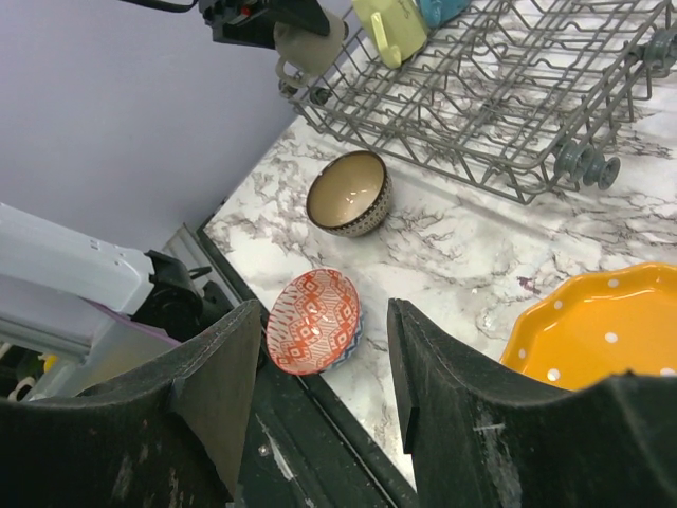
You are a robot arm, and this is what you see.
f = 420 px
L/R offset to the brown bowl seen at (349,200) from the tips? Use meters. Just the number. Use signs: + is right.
0.018
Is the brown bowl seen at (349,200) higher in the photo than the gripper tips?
yes
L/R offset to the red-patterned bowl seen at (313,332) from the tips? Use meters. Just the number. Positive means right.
-0.026
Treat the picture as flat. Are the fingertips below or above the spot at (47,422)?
above
